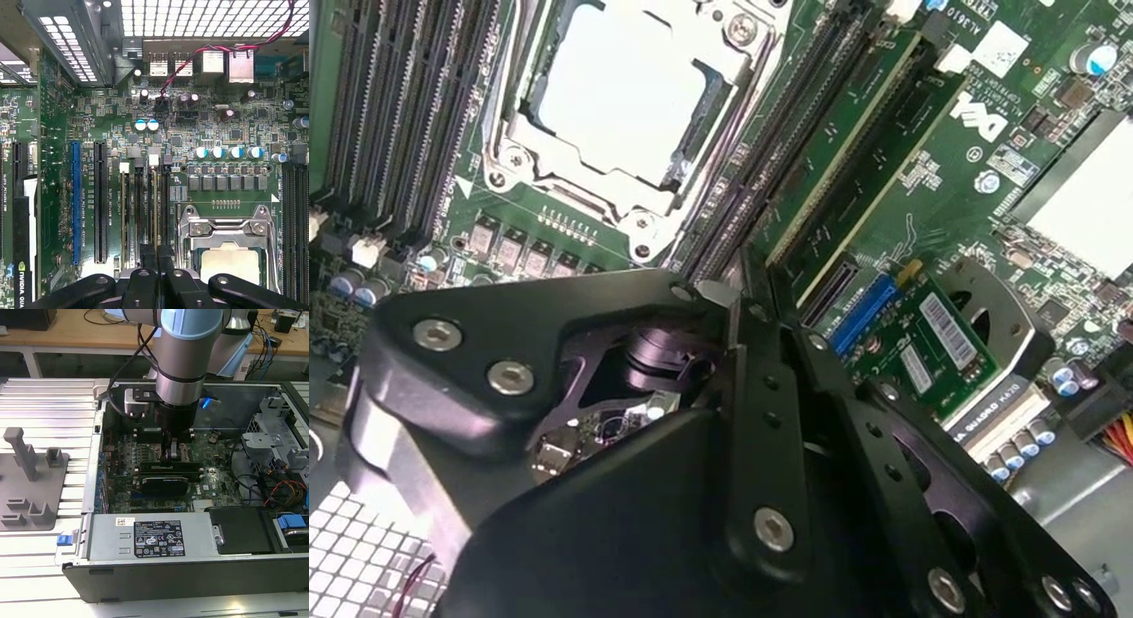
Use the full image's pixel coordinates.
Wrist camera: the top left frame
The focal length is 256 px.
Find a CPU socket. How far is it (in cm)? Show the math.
Location: (228, 257)
Edge pixels: (176, 248), (276, 248)
Span in pixels = 276 - 176 = 100 px
Actual span ≈ 7.5 cm
Depth = focal length * actual span / span in pixels = 256 * 7.5 / 100 = 19.2 cm
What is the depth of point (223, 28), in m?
0.15
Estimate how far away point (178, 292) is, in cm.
8.7
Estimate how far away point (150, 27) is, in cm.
14.9
